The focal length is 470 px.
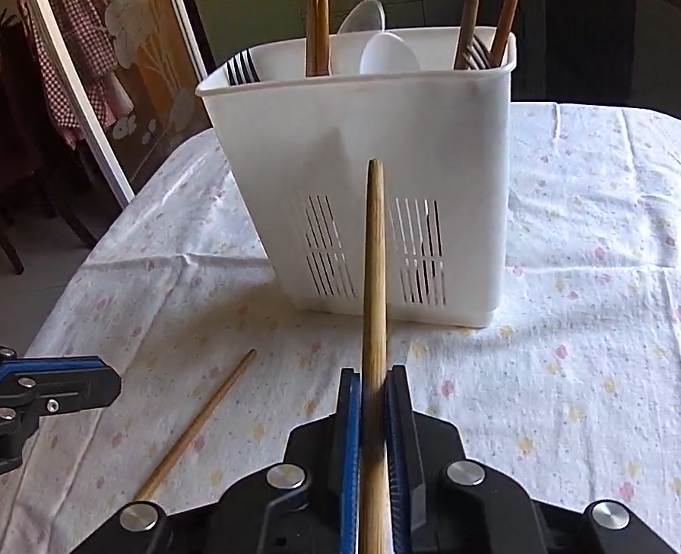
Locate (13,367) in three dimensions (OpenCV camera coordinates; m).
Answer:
(-0.132, 0.036, 0.153)

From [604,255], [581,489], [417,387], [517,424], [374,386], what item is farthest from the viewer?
[604,255]

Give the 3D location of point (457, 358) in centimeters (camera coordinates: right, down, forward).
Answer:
(6.6, 4.6, 25.7)

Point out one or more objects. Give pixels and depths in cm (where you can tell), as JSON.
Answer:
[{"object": "wooden chopstick", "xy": [373, 304]}, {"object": "white slotted utensil holder", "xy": [305, 151], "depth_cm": 20.7}, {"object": "white flowered cloth", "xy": [635, 319], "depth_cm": 24.2}]

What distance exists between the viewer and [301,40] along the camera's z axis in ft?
0.750

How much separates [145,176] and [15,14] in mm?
1890

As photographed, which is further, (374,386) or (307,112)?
(307,112)

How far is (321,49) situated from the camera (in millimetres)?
220

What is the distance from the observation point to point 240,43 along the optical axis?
1.705 m

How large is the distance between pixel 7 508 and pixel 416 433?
12.28 inches

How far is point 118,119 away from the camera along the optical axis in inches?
46.60

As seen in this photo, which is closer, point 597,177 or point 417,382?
point 417,382

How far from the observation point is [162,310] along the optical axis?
339 mm

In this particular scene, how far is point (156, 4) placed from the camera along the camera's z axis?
135.8 centimetres

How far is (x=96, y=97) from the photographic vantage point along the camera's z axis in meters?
1.152

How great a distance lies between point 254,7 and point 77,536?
1836 mm

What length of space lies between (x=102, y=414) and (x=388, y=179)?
9.40 inches

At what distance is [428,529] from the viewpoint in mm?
70
